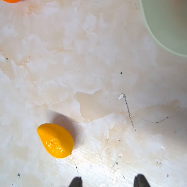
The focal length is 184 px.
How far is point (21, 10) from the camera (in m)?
0.21
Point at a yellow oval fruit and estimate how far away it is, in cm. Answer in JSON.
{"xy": [56, 141], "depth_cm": 17.0}
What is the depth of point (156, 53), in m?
0.17
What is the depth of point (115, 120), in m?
0.18
